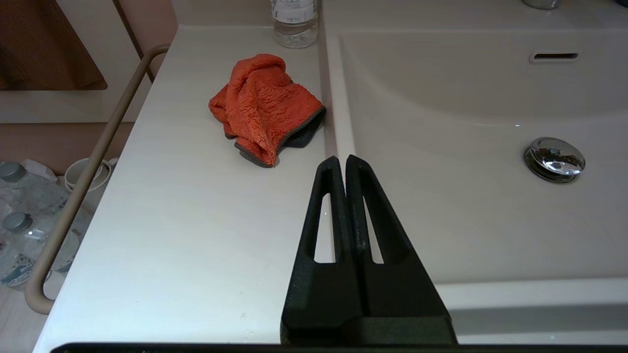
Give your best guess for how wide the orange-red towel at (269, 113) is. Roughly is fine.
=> 0.10 m
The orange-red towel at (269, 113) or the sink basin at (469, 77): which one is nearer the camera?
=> The orange-red towel
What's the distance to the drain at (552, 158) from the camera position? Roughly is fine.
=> 0.41 m
